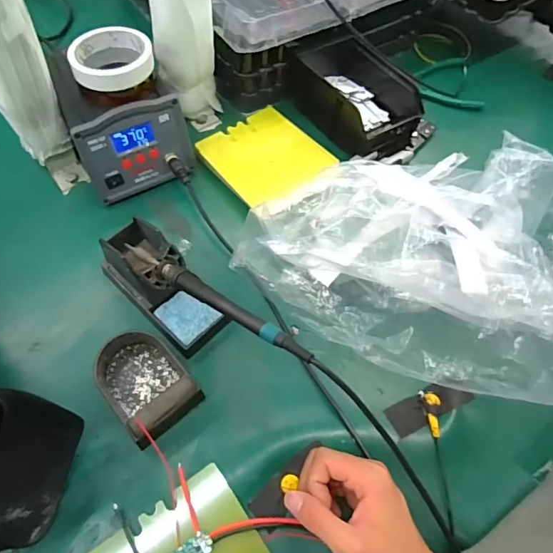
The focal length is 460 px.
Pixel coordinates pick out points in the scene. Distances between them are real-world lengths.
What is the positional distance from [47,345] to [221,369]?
0.666 feet

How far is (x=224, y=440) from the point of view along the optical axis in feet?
1.471

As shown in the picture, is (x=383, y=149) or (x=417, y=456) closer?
(x=417, y=456)

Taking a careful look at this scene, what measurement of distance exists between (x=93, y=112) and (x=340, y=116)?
1.033ft

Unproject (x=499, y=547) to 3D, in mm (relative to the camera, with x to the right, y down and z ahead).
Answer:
(542, 672, 1216)

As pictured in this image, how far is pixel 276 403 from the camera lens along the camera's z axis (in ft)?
1.543

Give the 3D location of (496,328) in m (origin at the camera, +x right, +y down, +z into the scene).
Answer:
(0.213, 0.051, 0.478)

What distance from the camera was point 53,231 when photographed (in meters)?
0.611

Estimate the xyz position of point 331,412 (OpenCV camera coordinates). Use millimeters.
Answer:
(51, 135, 468)

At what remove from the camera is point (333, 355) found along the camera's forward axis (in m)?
0.483

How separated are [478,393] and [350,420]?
126 mm

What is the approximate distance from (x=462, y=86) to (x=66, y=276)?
0.672 meters

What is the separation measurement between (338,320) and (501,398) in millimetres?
169

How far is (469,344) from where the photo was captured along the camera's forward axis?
1.589ft

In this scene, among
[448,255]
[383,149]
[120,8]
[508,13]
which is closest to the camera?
[448,255]

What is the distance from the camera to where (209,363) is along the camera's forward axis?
18.88 inches

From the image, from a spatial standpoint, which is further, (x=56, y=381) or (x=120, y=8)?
(x=120, y=8)

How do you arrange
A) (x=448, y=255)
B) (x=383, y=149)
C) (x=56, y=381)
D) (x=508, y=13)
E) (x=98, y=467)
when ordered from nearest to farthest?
(x=98, y=467) < (x=56, y=381) < (x=448, y=255) < (x=383, y=149) < (x=508, y=13)

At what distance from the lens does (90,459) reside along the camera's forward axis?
421 mm

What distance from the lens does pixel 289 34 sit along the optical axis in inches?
24.23

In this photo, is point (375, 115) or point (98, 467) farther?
point (375, 115)

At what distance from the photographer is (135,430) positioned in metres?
0.405

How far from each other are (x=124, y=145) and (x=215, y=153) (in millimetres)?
124
